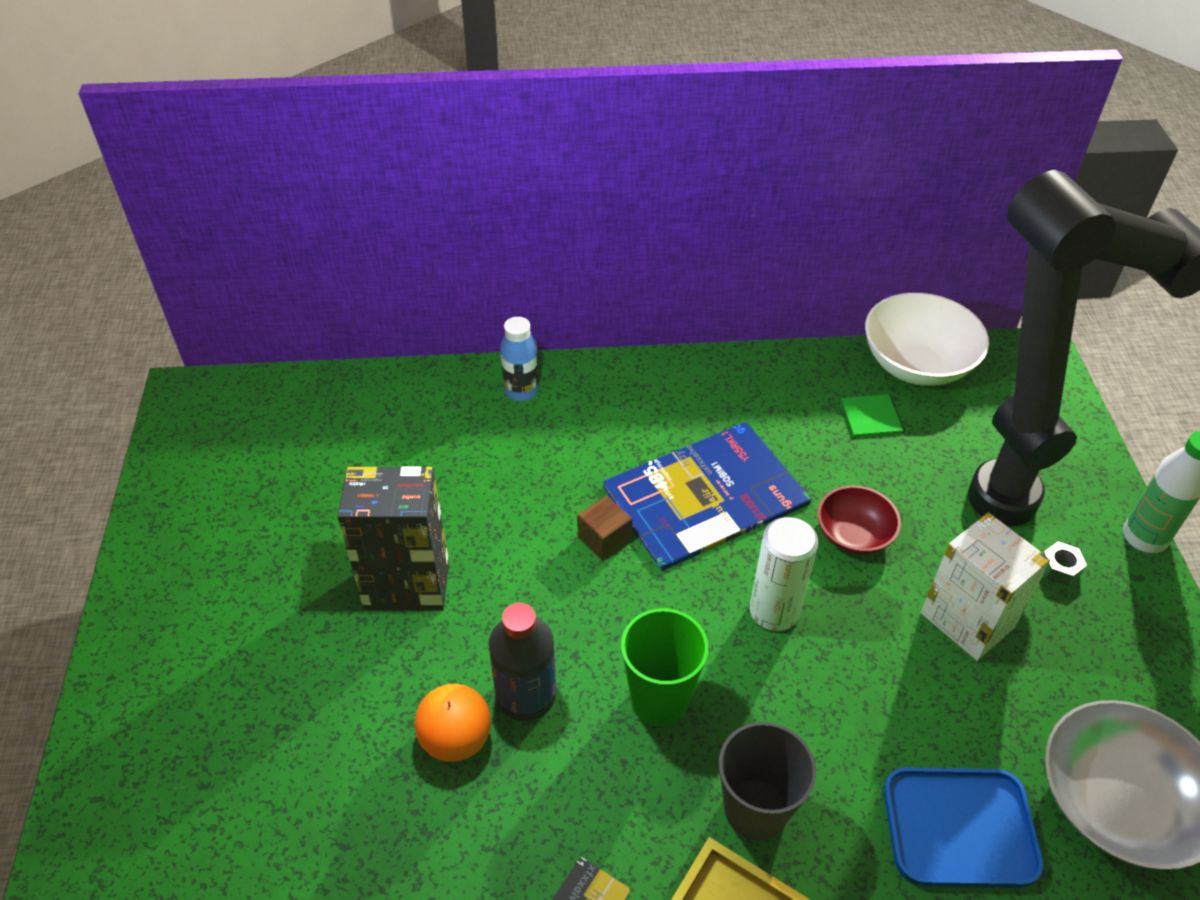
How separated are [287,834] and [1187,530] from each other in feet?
5.665

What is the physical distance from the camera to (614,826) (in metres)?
1.022

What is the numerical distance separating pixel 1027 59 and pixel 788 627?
73.9 centimetres

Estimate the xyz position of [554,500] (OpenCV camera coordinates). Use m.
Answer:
(-0.052, 0.058, 1.274)

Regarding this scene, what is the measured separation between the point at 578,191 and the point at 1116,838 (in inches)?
36.82

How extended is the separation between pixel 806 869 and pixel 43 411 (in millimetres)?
1848

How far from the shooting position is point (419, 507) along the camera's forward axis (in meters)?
1.058

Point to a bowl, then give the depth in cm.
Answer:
(1128,782), 104.9 cm

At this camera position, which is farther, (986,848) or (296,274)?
(296,274)

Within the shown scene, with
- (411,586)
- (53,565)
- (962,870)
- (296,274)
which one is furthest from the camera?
(53,565)

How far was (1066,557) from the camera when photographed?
121.5cm

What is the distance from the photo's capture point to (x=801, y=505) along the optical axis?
49.77 inches

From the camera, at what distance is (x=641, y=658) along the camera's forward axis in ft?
3.576

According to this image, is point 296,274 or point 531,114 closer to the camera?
point 531,114

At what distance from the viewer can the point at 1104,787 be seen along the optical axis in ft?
3.430

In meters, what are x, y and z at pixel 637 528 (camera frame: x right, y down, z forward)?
(0.042, 0.088, 1.236)

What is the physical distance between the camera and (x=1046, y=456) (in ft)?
3.833

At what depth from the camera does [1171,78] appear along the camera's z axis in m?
3.074
